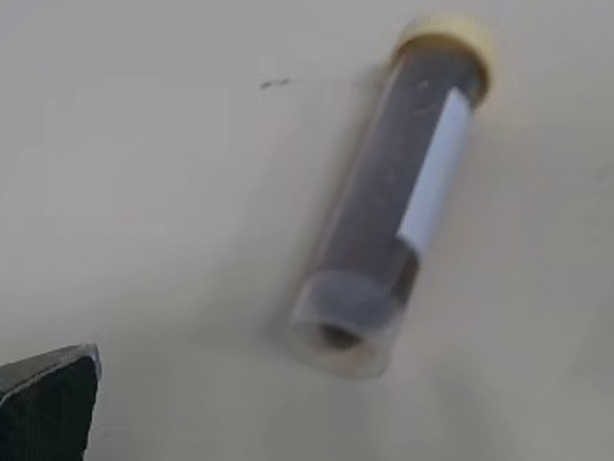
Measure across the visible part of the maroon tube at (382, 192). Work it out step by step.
Real size ~ 2.7 cm
Opposite edges: (344, 178), (439, 213)
Apparent size = sqrt((439 - 344)**2 + (213 - 178)**2) = 101 px
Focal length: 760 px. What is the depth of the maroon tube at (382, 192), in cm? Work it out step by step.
Distance from the camera = focal length * real size / apparent size = 760 * 2.7 / 101 = 20.3 cm
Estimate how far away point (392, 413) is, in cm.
18.9
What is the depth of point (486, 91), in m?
0.23
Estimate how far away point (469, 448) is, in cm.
17.7
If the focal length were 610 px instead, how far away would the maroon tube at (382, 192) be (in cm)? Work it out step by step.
Distance from the camera = focal length * real size / apparent size = 610 * 2.7 / 101 = 16.3 cm
